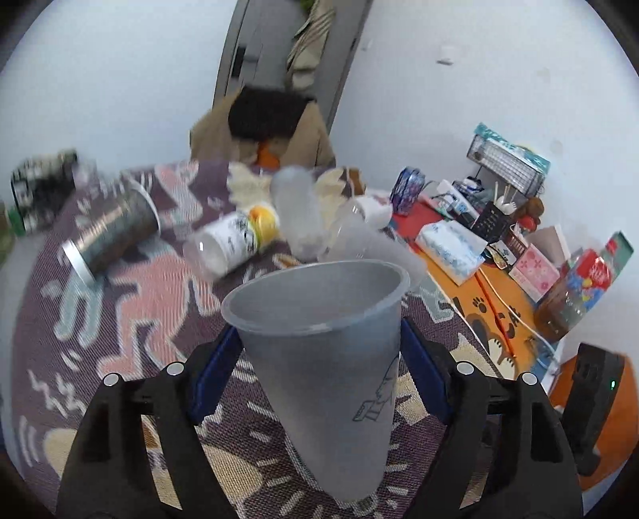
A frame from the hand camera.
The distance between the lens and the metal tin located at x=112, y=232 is 0.220 m.
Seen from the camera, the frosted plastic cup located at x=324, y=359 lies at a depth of 0.075 m.
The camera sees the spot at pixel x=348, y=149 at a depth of 1.590 m.
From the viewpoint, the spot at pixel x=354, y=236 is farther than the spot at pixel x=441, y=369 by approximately 0.261 m.
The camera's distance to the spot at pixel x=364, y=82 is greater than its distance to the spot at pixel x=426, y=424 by 1.113 m.
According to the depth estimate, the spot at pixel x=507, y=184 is 0.575 m from the camera.
